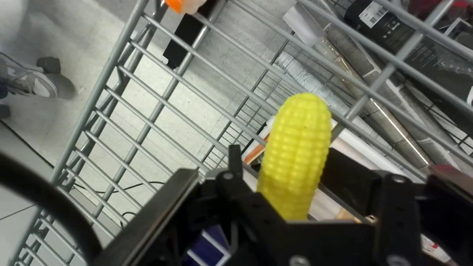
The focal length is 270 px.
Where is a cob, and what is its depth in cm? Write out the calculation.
Pixel: (297, 158)
Endpoints: (265, 146), (324, 164)
Size in pixels = √((324 - 265)² + (164 - 146)²) = 62 px
Physical size ≈ 3.3 cm
Depth = focal length · physical size / size in pixels = 270 · 3.3 / 62 = 14.4 cm
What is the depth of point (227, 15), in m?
0.86
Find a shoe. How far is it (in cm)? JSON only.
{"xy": [46, 87], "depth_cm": 95.6}
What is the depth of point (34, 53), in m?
1.08
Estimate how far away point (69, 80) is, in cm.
105.0
